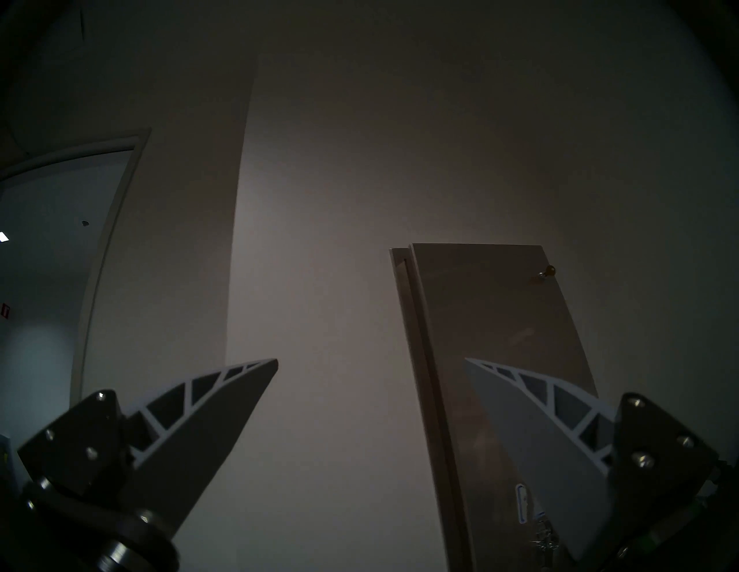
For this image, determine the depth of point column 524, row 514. Approximately 33.0 centimeters.
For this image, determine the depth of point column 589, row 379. Approximately 44.7 centimeters.
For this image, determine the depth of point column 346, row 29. Approximately 98.1 centimeters.
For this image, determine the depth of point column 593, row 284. Approximately 63.9 centimeters.
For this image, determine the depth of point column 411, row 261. Approximately 48.5 centimeters.
